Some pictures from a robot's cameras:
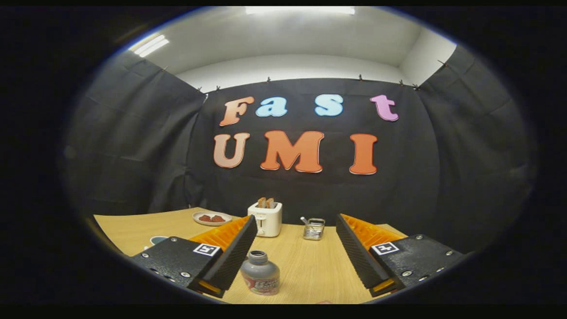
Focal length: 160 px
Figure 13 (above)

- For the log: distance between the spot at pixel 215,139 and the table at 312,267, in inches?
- 39.3 inches
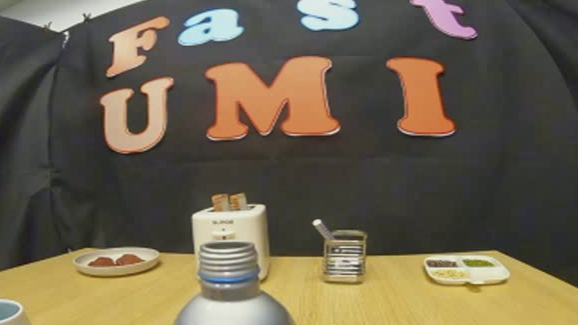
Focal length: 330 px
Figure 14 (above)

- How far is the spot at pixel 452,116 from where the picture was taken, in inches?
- 30.7 inches
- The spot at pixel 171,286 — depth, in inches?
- 18.9 inches
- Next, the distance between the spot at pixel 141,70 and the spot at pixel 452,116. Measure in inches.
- 34.7 inches
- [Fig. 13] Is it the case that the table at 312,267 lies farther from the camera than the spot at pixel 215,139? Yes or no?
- no
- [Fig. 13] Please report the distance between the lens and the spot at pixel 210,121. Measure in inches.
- 41.6 inches
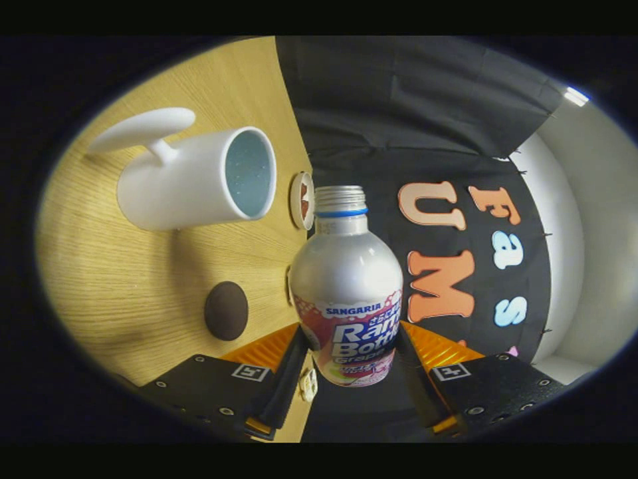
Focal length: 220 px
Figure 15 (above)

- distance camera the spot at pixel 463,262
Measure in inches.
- 27.1 inches
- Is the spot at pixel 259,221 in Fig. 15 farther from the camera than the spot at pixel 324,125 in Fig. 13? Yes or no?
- no
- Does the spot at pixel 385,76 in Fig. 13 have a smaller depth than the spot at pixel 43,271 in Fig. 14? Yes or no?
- no
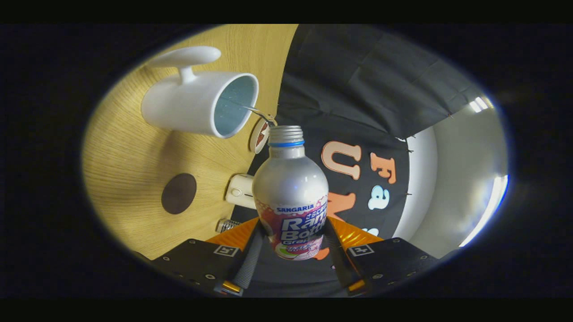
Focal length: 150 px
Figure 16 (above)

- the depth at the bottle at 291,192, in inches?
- 3.8 inches
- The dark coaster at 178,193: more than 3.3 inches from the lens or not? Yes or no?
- yes
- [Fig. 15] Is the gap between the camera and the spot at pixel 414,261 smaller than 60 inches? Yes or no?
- yes
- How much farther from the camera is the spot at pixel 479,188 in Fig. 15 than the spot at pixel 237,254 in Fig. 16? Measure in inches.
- 26.4 inches
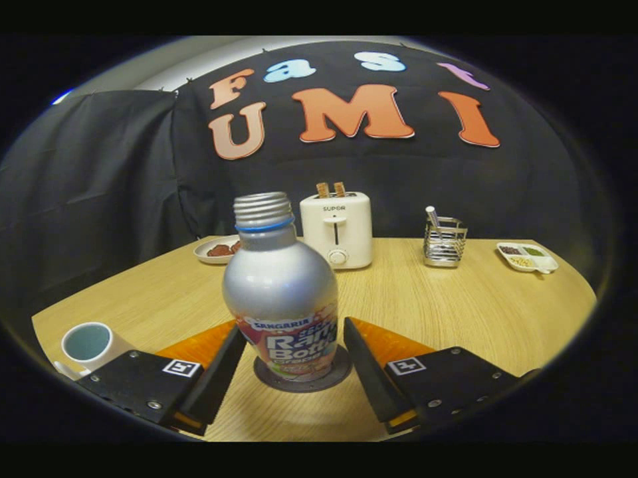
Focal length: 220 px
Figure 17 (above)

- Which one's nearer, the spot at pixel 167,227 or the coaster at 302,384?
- the coaster at 302,384
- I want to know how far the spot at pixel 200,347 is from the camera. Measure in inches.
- 3.6 inches
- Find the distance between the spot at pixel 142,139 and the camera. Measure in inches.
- 21.4 inches
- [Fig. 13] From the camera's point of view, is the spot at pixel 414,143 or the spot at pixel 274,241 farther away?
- the spot at pixel 414,143
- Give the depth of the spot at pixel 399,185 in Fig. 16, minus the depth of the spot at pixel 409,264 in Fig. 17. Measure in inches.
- 19.1 inches
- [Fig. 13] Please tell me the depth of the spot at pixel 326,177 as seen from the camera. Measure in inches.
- 32.2 inches
